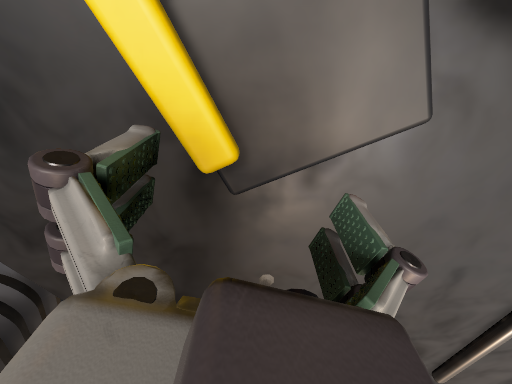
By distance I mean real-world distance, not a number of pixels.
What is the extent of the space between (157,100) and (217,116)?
0.078ft

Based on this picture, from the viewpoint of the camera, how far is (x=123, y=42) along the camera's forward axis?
0.074 meters

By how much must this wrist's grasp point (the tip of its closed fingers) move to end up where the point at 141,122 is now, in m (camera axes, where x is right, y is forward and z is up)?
(-0.081, 0.026, 0.056)

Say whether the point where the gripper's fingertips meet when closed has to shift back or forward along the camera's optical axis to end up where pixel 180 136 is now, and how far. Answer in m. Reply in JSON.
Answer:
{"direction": "back", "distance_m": 0.044}

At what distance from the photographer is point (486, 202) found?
0.642 feet

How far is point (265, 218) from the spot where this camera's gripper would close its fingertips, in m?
0.079

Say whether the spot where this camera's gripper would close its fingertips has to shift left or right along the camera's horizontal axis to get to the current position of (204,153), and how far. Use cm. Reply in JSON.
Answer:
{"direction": "left", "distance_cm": 1.7}

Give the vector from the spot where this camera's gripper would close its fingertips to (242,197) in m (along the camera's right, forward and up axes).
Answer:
(-0.006, 0.061, -0.001)

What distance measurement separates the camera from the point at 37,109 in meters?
0.158

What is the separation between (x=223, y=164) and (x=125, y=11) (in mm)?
61

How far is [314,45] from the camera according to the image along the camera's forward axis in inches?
3.37

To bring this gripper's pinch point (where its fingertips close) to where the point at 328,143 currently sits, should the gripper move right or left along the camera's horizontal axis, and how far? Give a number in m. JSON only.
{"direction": "right", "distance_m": 0.043}

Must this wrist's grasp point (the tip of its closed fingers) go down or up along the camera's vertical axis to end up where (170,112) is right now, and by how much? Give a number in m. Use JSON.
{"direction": "up", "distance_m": 0.036}

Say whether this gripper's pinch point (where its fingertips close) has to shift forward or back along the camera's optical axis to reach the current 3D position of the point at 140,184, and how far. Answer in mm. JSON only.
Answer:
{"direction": "back", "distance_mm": 18}

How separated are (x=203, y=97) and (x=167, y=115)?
0.017 meters

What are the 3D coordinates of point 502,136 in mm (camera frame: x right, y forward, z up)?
(189, 163, 43)

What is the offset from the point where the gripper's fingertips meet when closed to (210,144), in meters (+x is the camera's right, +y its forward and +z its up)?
(-0.014, -0.043, 0.024)

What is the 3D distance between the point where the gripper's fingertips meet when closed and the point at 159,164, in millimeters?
92

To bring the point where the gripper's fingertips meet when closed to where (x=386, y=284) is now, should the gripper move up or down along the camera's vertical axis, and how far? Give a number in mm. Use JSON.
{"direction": "down", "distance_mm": 29}

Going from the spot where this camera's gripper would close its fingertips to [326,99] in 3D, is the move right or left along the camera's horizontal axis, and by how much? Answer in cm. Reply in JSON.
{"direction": "right", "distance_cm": 3.8}
